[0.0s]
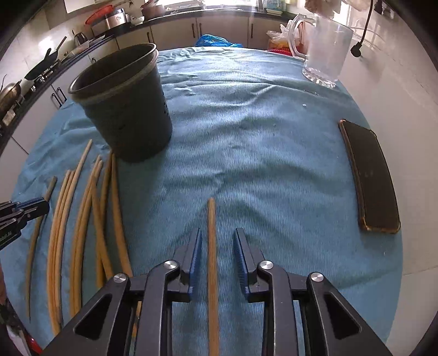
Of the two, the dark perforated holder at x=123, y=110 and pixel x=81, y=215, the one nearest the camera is the dark perforated holder at x=123, y=110.
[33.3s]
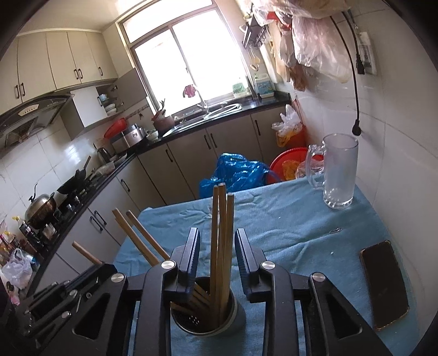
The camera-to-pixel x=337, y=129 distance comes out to 54.0 cm.
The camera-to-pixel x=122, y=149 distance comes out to 141.6 cm.
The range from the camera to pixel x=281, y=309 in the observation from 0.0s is 5.0 cm.
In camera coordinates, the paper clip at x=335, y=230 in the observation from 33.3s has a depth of 27.1 cm.
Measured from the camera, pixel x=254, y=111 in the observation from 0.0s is 19.0 cm away.
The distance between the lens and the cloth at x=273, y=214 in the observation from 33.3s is 38.2 cm.
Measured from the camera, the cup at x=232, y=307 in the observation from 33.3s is 15.7 cm away.
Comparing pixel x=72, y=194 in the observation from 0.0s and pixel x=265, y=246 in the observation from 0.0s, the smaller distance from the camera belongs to pixel x=265, y=246 in the observation from 0.0s.
